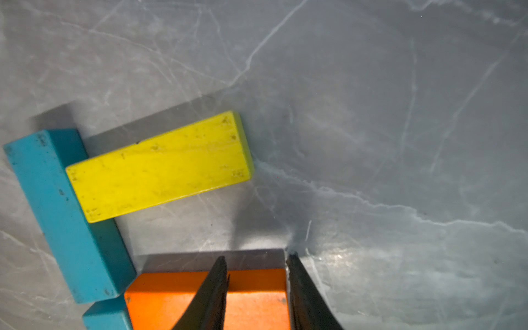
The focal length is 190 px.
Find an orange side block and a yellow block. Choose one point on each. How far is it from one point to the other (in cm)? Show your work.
Orange side block: at (158, 296), depth ≈ 10.0 cm
Yellow block: at (195, 159), depth ≈ 8.4 cm
Gap in the image plane ≈ 7.4 cm
Depth gap = 10.0 − 8.4 = 1.6 cm
Distance = √(gap in the image plane² + depth gap²) = √(7.4² + 1.6²) = 7.6 cm
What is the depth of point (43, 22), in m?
0.096
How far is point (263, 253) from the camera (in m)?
0.105
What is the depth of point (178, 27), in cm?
8.9
